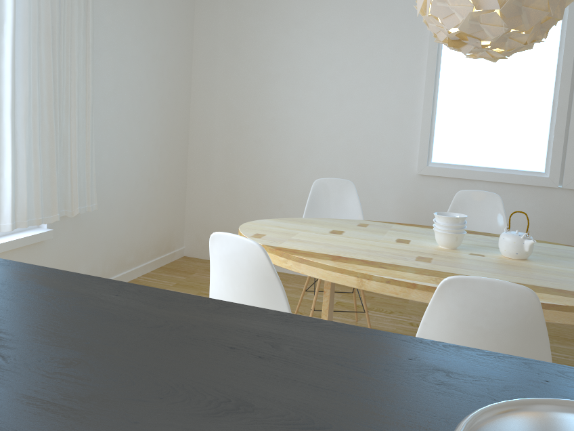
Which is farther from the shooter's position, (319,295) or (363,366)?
(319,295)

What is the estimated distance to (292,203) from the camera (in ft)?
15.6

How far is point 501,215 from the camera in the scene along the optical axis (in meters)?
3.59

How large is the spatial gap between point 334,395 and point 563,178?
3.70m

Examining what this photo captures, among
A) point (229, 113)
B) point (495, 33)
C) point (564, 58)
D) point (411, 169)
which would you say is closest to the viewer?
point (495, 33)

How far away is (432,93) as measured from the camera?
4.23m

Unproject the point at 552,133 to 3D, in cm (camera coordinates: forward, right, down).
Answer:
(404, 177, -55)

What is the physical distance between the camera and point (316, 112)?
4564 mm

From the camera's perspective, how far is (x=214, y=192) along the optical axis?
494 centimetres

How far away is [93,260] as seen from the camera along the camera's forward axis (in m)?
3.92

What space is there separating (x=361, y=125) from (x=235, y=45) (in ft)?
3.95

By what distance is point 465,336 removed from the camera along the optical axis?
180cm

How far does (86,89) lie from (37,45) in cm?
51

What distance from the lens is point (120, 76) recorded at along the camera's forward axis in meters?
3.91

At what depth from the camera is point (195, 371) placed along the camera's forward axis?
0.90m

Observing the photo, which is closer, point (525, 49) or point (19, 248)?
point (525, 49)

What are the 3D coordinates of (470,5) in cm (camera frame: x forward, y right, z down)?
(226, 70, -80)

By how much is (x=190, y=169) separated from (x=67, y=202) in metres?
1.65

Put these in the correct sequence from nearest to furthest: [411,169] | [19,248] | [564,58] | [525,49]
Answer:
[525,49], [19,248], [564,58], [411,169]

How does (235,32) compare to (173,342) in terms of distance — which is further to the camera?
(235,32)

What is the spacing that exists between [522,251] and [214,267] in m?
1.39

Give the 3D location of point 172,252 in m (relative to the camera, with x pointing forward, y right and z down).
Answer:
(4.93, -0.94, 0.30)

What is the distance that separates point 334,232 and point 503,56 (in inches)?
44.7
